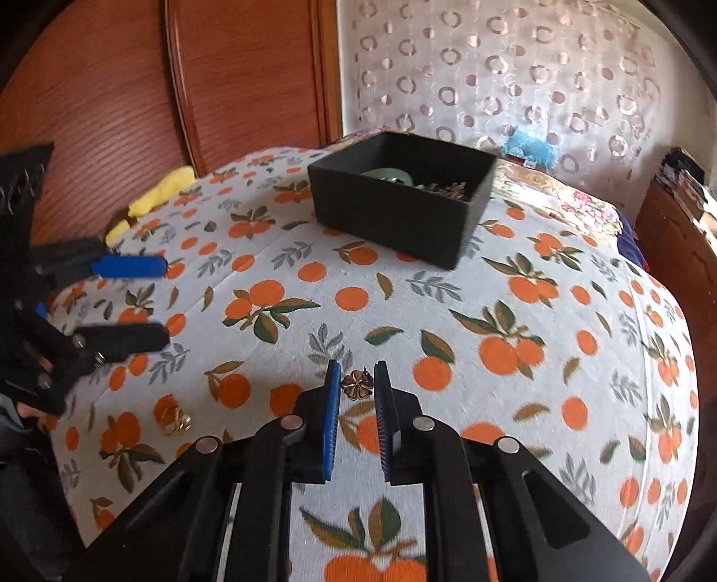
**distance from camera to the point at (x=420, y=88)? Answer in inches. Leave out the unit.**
60.3

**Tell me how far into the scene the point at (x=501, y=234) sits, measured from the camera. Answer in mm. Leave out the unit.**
220

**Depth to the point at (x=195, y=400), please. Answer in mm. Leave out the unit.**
134

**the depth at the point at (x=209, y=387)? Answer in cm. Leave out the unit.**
14.0

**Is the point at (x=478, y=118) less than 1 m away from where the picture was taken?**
no

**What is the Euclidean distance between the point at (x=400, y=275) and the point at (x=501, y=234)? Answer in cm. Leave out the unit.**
11.2

